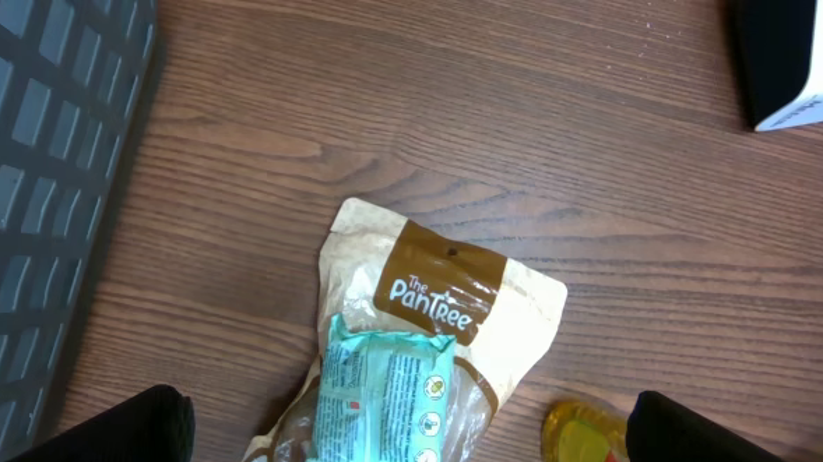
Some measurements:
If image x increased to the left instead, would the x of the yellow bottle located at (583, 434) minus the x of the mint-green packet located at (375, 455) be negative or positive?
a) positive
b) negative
b
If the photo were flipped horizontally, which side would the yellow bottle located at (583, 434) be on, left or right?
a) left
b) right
a
